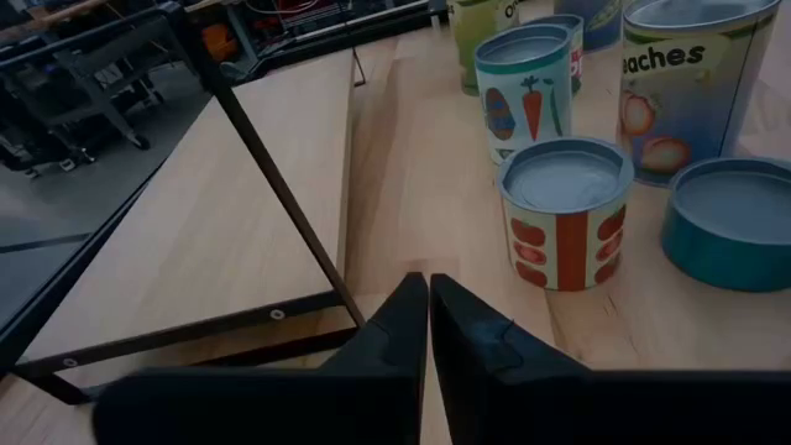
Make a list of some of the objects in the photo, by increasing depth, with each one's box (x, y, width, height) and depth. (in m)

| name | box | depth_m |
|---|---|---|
| blue can | [661, 158, 130, 134] | 0.192 |
| tomato can | [498, 138, 136, 154] | 0.200 |
| tomato can | [618, 0, 162, 185] | 0.207 |
| tomato can | [476, 25, 96, 139] | 0.255 |
| wooden shelf with black frame | [0, 2, 365, 402] | 0.275 |
| tomato can | [524, 14, 59, 80] | 0.345 |

